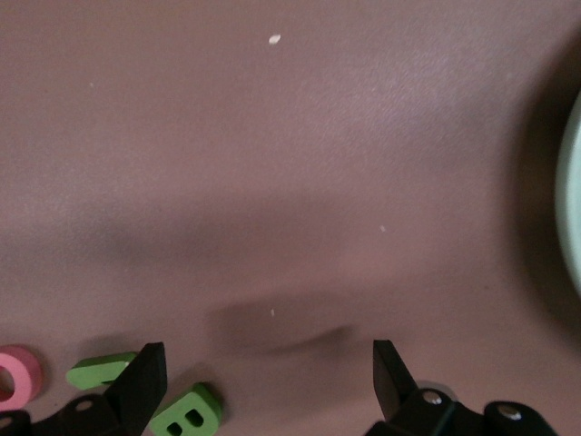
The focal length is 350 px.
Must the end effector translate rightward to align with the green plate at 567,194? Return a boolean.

true

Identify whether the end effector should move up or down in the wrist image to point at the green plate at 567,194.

up

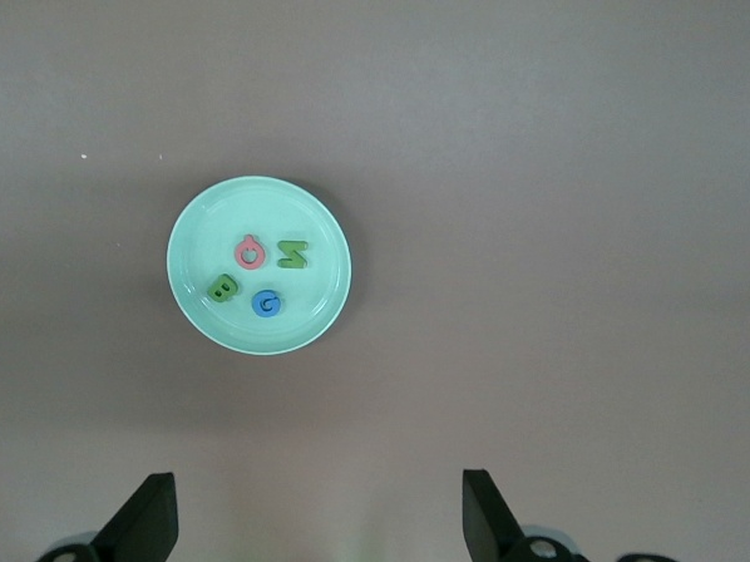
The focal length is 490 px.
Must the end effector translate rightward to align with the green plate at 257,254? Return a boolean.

false

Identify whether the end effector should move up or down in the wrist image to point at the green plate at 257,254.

up

